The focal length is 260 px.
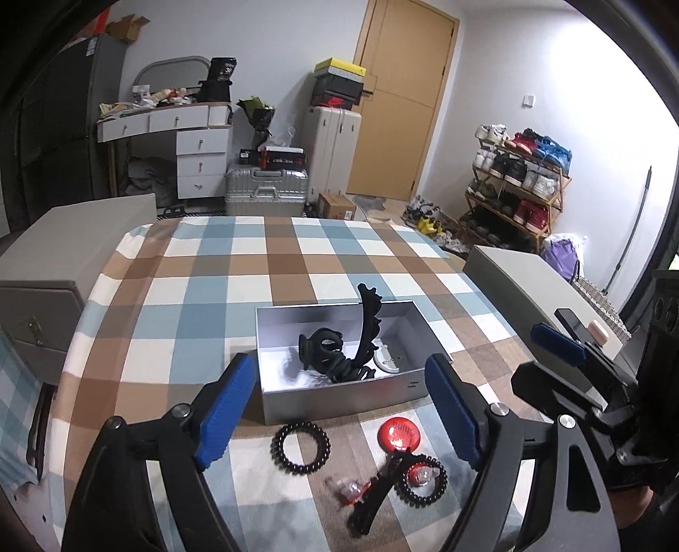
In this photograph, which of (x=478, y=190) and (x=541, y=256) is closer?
(x=541, y=256)

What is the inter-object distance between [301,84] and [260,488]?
2214 millimetres

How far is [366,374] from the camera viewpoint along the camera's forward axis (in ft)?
0.77

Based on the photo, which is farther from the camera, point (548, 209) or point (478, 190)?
point (478, 190)

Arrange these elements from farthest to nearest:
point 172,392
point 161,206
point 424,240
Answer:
point 161,206 → point 424,240 → point 172,392

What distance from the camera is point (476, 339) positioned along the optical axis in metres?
0.36

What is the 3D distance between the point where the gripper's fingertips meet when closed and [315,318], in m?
0.15

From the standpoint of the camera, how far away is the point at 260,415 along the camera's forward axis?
0.22 metres

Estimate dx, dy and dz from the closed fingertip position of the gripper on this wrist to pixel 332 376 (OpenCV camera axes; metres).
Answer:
(-0.007, 0.046, 0.107)

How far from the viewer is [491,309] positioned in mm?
441

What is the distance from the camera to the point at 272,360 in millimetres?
272

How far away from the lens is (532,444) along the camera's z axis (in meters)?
0.05

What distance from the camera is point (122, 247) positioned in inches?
13.76

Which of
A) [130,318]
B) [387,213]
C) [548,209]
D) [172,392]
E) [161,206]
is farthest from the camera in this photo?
[387,213]

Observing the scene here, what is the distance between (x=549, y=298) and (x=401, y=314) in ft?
1.33

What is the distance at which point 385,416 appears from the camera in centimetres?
24.4

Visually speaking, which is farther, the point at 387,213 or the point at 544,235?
the point at 387,213

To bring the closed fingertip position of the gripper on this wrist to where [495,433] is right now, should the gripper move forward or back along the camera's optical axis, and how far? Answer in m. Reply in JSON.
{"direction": "back", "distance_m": 0.070}

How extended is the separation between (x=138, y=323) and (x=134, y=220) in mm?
284

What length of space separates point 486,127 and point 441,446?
72.83 inches

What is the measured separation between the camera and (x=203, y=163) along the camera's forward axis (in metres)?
1.33

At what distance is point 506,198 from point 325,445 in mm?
1717

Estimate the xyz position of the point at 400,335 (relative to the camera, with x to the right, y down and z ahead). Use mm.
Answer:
(76, 57, 322)

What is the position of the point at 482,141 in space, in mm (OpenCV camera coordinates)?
(972, -1016, 1381)

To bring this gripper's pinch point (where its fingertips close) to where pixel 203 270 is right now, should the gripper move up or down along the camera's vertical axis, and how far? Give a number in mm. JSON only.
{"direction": "up", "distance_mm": 66}

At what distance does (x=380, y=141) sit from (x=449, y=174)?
69.0 cm

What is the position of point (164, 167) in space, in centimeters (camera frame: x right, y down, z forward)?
(-125.3, -88.2, 140.8)
